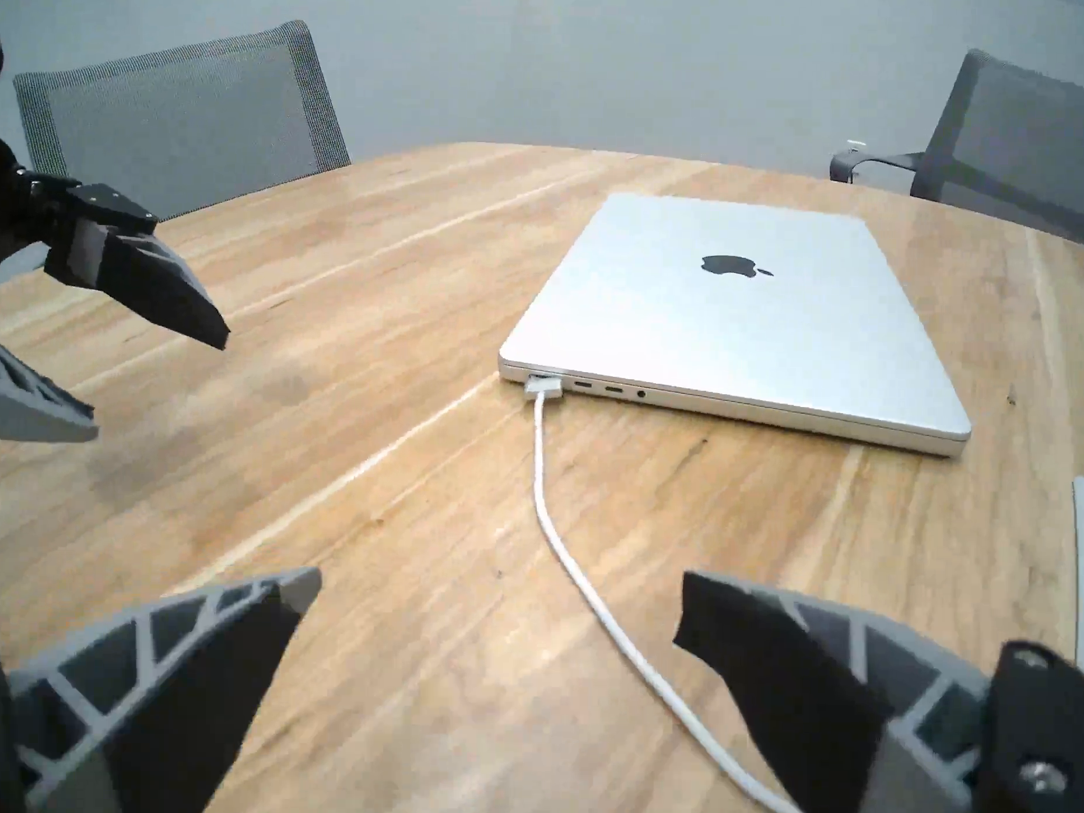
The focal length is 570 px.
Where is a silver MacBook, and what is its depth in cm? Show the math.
Pixel: (776, 316)
Endpoints: (550, 277), (930, 341)
Span in the image = sqrt((930 - 550)^2 + (341 - 277)^2) = 385 px
Real span ≈ 21.8 cm
Depth = focal length * real span / span in the image = 570 * 21.8 / 385 = 32.3 cm
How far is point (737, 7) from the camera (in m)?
1.893
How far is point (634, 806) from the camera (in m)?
0.134
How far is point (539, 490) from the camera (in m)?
0.222
